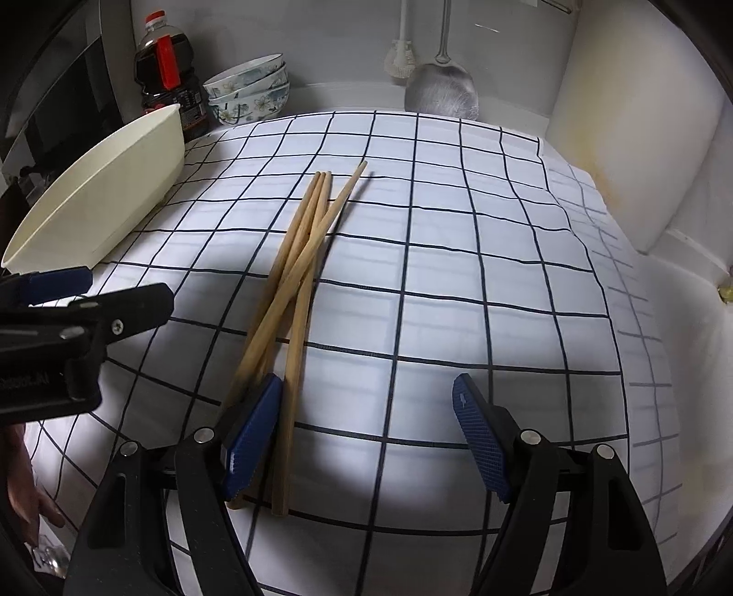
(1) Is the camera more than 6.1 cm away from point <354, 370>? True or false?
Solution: True.
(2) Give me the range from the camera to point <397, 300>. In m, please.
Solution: 0.150 m.
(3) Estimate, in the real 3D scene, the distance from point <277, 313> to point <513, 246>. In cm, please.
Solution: 15.6 cm.
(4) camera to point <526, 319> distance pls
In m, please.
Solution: 0.141 m.
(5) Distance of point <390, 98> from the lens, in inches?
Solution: 13.1 in.
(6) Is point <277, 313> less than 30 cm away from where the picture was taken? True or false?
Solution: True.
